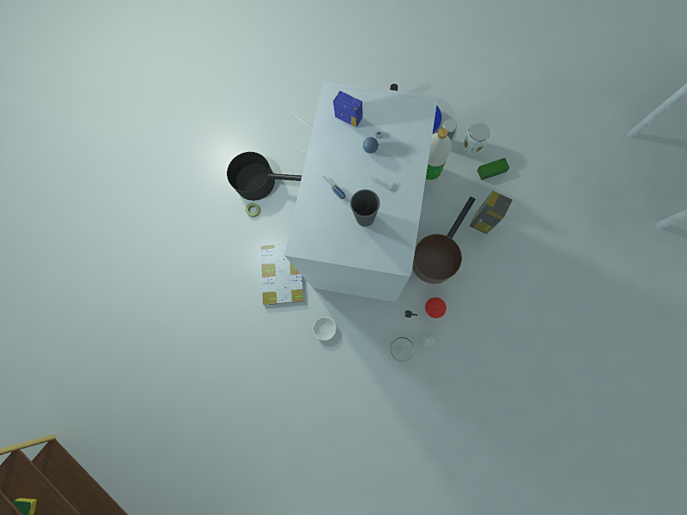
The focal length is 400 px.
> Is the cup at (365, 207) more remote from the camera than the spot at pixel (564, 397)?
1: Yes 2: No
2
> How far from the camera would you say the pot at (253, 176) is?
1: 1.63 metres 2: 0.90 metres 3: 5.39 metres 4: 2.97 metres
1
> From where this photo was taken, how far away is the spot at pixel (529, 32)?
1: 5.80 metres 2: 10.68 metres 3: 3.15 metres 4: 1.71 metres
4
